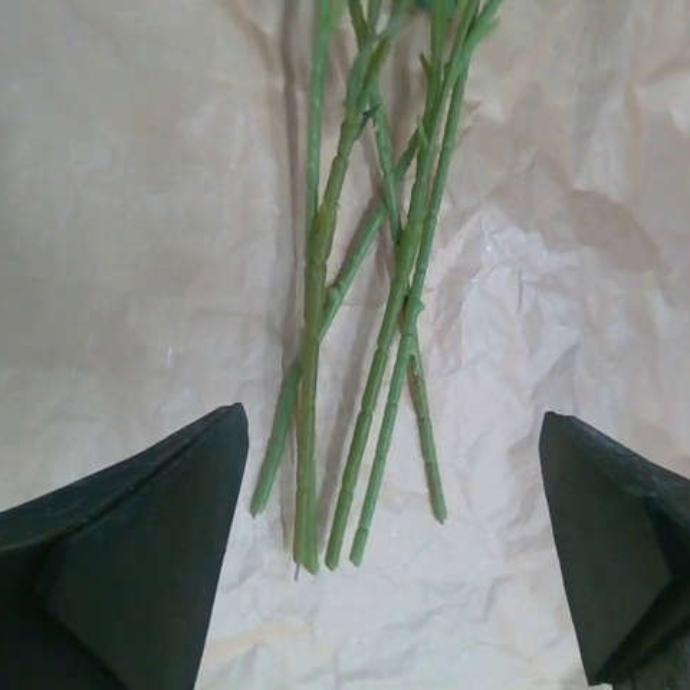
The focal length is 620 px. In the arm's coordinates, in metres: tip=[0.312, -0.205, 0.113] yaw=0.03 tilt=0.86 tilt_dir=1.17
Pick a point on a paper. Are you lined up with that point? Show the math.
Paper: pixel (46, 147)
Spot straight below the gripper: (283, 373)
Offset right in the picture ≈ -0.076 m
Offset up in the picture ≈ 0.077 m
Picture right, in the arm's axes = (cos(yaw), sin(yaw)) = (cos(0.03), sin(0.03)) = (1.000, 0.030)
Picture up, in the arm's axes = (-sin(yaw), cos(yaw)) = (-0.030, 1.000)
Move = offset right · picture right + offset up · picture up = -0.076 · (1.000, 0.030) + 0.077 · (-0.030, 1.000) = (-0.078, 0.075) m
Goal = tip + move = (0.312, -0.205) + (-0.078, 0.075) = (0.234, -0.130) m
Length of the move = √((-0.078)² + 0.075²) = 0.108 m
Lined up (within 0.02 m)? 0.108 ≥ 0.02, so no
